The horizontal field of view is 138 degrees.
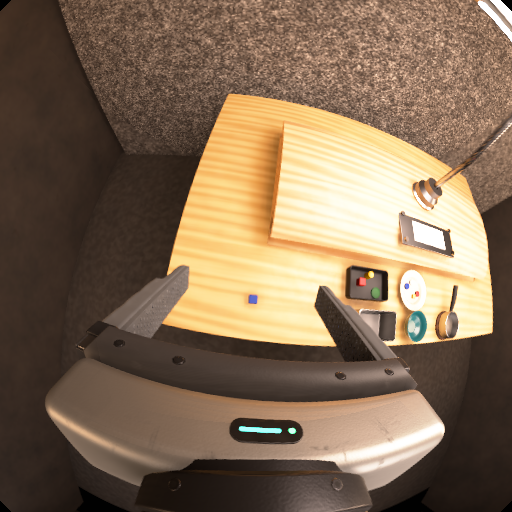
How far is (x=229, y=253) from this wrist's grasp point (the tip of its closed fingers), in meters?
0.412

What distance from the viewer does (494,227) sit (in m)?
1.223

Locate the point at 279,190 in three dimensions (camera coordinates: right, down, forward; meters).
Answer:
(0.063, -0.175, 0.549)

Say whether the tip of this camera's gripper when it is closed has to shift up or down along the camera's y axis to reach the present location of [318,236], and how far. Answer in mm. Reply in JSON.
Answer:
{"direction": "up", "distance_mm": 84}

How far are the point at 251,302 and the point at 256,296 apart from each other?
21 mm

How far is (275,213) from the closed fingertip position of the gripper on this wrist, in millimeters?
372

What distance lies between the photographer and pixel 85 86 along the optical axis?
2.606 ft

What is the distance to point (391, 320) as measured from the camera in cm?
52.9

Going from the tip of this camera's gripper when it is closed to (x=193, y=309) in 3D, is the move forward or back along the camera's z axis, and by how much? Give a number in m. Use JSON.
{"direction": "forward", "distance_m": 0.350}

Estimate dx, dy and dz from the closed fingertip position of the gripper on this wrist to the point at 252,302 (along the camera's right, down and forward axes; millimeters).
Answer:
(-7, 93, 353)

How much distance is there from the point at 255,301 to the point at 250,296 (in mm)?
19

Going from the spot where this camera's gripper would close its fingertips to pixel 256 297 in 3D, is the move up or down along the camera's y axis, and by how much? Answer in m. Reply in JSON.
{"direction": "down", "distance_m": 0.080}

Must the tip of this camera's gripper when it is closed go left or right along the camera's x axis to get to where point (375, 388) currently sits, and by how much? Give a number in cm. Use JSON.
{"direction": "right", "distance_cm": 4.6}

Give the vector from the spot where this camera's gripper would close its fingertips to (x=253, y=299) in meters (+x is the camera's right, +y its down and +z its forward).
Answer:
(-0.004, 0.085, 0.355)

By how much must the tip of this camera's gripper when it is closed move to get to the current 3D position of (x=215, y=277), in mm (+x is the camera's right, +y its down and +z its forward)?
(-111, 29, 381)

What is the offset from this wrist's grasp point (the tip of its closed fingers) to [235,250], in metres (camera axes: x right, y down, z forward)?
(-0.057, -0.047, 0.408)

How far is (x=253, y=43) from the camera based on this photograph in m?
0.672

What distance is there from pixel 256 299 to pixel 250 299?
0.053 ft

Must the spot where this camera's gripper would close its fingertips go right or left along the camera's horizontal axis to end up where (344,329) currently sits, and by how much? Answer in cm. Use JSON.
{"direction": "right", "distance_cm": 6.5}

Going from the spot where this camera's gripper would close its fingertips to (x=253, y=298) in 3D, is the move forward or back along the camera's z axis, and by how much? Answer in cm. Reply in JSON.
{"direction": "forward", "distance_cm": 35.6}
